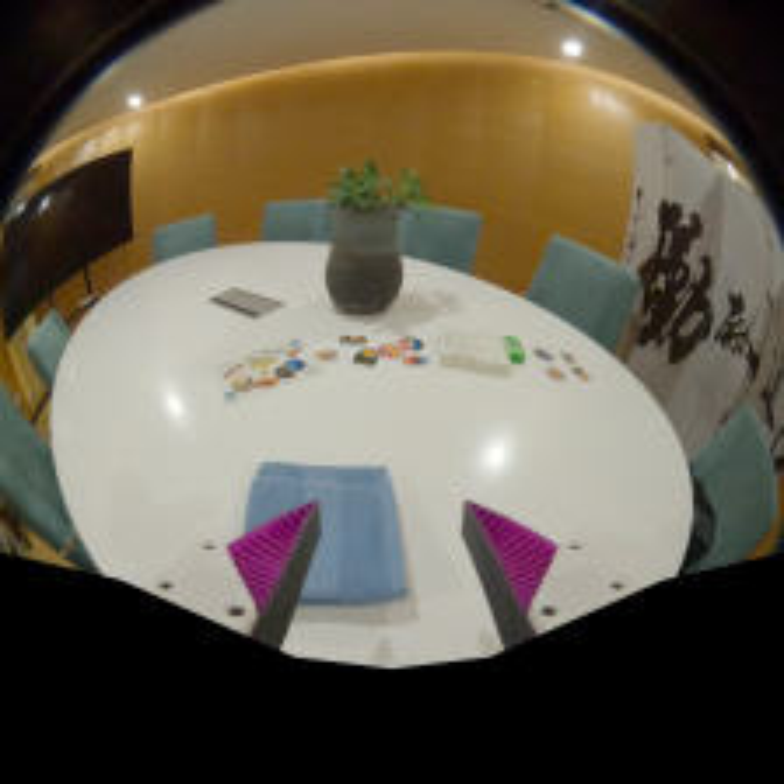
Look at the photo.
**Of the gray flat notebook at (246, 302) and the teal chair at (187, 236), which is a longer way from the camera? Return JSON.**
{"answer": "teal chair"}

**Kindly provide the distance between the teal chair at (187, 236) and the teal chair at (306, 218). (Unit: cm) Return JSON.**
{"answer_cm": 86.5}

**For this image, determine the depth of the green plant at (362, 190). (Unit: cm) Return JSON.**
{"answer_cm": 54.8}

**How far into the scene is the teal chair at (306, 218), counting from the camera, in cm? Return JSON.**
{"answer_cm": 161.8}

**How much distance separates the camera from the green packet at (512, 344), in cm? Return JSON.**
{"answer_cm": 67.9}

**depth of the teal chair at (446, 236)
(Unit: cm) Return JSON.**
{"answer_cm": 145.2}

